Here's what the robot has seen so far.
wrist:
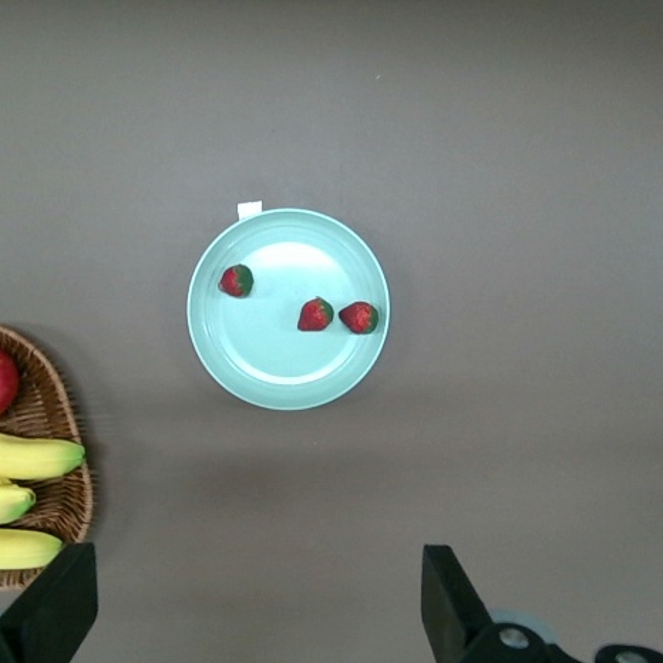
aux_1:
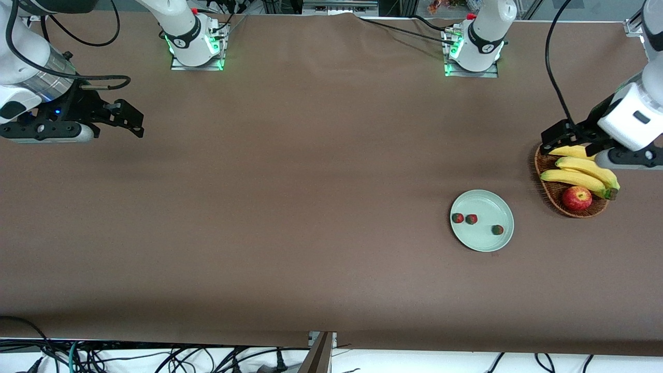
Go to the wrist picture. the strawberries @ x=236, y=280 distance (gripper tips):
382 millimeters.
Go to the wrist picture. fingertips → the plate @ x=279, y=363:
400 millimeters.
